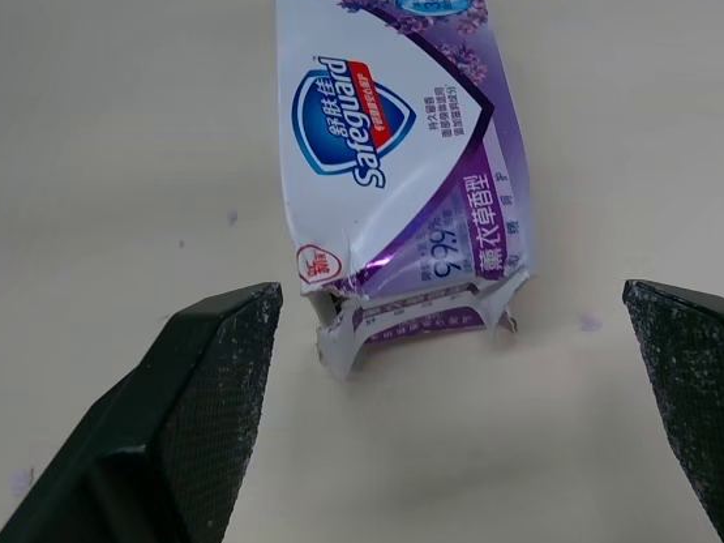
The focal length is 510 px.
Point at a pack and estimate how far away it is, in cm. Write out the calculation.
Position in the image: (402, 155)
Edges: (281, 167), (520, 132)
Size in pixels = √((520 - 281)² + (167 - 132)²) = 242 px
Real size ≈ 5.5 cm
Distance from the camera = focal length × real size / size in pixels = 510 × 5.5 / 242 = 11.6 cm
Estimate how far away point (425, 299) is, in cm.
11.8
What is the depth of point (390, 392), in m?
0.13
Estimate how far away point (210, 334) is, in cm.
7.1
